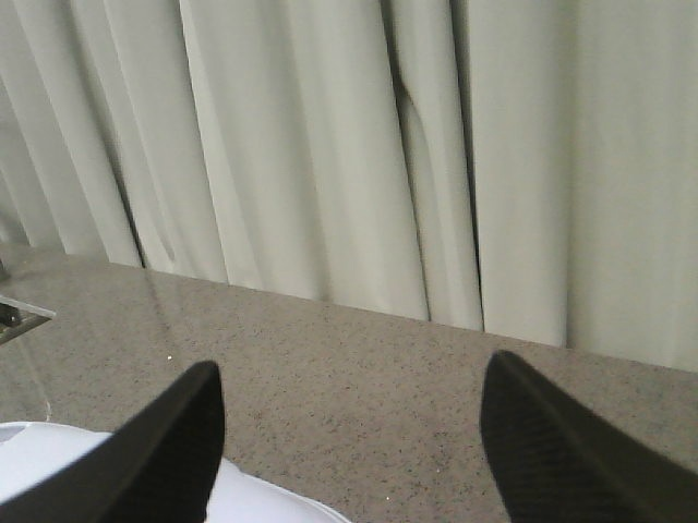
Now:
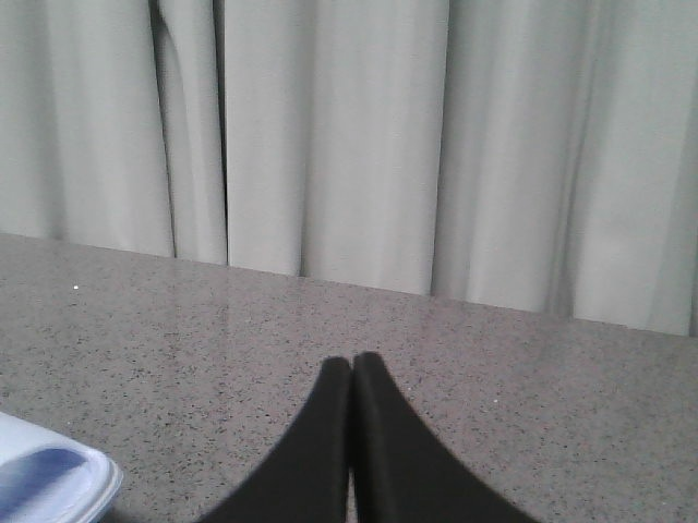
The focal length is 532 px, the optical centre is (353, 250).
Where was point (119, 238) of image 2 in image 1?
[377, 299]
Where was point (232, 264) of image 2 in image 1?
[489, 330]
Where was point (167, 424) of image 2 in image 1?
out of view
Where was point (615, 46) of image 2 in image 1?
out of view
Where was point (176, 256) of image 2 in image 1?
[430, 319]
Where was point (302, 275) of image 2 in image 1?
[570, 342]
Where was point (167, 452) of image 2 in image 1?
out of view
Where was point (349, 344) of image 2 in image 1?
hidden
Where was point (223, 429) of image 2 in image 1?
out of view
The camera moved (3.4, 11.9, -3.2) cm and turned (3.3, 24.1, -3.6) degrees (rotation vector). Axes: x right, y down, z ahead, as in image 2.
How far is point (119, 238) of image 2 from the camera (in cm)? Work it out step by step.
Same point in image 1: (377, 299)
Lens distortion: small
Corrected for the turn = (377, 299) rotated by (-3.3, -24.1, 3.6) degrees = (138, 329)
Shift in y = 329 - 238 = 91 px
Pixels from centre = 329 - 250 = 79 px
Depth = (focal length * move down - pixels from centre * move ahead) / shift = (532 * 11.9 - 79 * (-3.2)) / 91 = (6330.8 - (-252.8)) / 91 = 6583.6 / 91 = 72.3 cm
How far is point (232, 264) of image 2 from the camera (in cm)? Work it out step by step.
Same point in image 1: (489, 330)
Lens distortion: small
Corrected for the turn = (489, 330) rotated by (-3.3, -24.1, 3.6) degrees = (256, 362)
Shift in y = 362 - 264 = 98 px
Pixels from centre = 362 - 250 = 112 px
Depth = (focal length * move down - pixels from centre * move ahead) / shift = (532 * 11.9 - 112 * (-3.2)) / 98 = (6330.8 - (-358.4)) / 98 = 6689.2 / 98 = 68.3 cm
